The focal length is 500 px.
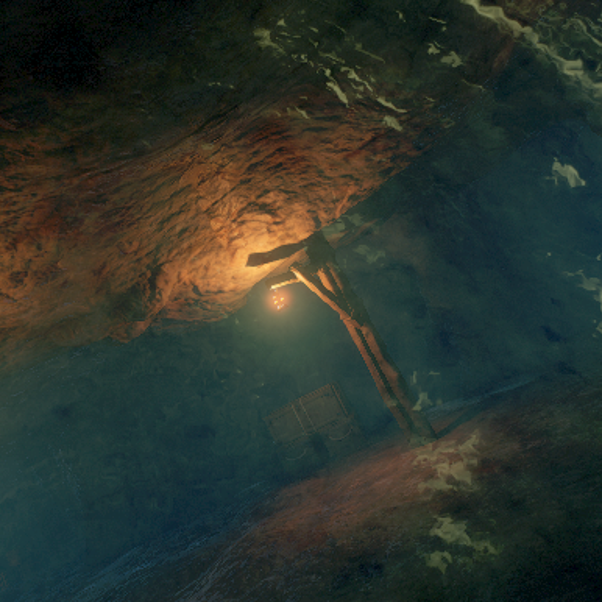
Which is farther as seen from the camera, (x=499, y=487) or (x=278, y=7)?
(x=499, y=487)

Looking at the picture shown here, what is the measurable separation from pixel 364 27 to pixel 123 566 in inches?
506

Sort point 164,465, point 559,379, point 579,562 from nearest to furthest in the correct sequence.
point 579,562
point 559,379
point 164,465

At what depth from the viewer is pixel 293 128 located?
7.18 metres

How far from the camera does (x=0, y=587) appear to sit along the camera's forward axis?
19.1 meters

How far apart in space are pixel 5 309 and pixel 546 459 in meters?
8.02

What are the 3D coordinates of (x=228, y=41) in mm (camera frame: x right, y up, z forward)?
(-609, 2144, 3969)

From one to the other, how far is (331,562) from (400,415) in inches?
171

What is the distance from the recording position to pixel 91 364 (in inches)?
537

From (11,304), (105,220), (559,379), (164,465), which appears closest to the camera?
(105,220)

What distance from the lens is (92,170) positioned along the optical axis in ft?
16.8

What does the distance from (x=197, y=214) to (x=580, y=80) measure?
7.25 meters

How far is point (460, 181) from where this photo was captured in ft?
41.3

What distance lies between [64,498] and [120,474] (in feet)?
12.3

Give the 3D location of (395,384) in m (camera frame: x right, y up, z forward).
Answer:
(1.79, -1.63, 10.47)

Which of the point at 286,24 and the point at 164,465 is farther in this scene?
the point at 164,465

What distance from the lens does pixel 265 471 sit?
1523 centimetres

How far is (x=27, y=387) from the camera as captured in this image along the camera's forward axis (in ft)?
42.2

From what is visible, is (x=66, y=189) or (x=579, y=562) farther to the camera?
(x=66, y=189)

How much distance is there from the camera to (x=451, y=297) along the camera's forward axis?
13701 mm

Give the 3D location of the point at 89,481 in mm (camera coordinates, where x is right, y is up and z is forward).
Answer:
(-6323, -5335, 14289)

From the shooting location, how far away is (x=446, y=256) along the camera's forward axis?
13807mm

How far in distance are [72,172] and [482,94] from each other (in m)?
6.06
